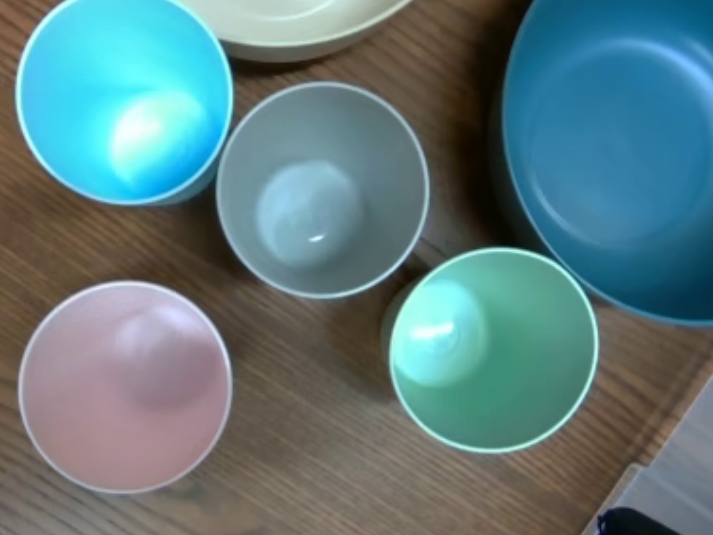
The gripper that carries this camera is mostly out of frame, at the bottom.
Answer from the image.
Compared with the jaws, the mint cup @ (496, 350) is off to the right.
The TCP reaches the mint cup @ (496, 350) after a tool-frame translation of 9.5cm to the right, 7.6cm down and 19.0cm forward.
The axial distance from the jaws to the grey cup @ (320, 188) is 22.6cm.
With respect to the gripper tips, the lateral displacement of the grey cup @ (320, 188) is 1.0cm to the right.
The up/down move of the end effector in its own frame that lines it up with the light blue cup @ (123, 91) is 3.9cm up.
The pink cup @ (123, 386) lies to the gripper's left.
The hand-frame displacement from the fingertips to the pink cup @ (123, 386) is 8.4cm to the left, 8.8cm down and 17.6cm forward.
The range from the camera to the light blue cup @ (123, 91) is 28.3cm.
